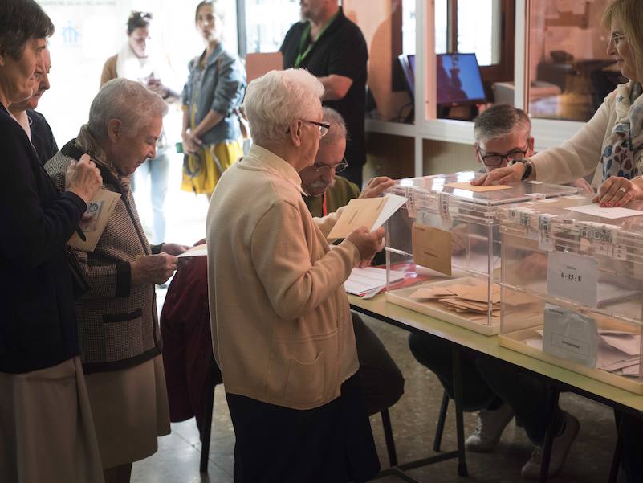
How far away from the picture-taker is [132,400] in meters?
2.41

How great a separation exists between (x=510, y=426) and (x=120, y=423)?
171cm

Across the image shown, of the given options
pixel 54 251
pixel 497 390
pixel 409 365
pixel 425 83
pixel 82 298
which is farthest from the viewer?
pixel 425 83

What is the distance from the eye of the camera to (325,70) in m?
4.91

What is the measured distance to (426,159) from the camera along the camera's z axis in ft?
16.7

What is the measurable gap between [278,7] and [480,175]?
4.88 m

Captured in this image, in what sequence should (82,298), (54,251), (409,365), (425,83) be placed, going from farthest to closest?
(425,83) → (409,365) → (82,298) → (54,251)

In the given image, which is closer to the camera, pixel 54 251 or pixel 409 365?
pixel 54 251

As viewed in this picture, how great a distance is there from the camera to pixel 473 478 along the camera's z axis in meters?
3.01

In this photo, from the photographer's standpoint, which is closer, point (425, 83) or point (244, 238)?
point (244, 238)

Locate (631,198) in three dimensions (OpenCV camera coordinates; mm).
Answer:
(800, -110, 2163)

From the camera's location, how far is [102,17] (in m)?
6.55

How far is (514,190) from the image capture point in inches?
95.8

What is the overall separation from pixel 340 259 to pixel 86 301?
754 mm

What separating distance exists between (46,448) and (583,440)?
2.08 m

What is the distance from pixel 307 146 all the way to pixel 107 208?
571mm

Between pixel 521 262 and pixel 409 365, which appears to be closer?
pixel 521 262

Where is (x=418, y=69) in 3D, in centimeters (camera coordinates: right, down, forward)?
(58, -103, 505)

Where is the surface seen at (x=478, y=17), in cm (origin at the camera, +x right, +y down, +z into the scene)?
(89, -128, 480)

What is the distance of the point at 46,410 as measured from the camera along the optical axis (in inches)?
82.9

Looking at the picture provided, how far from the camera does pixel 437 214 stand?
2.45m

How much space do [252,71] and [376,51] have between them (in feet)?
3.36

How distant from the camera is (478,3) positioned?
477cm
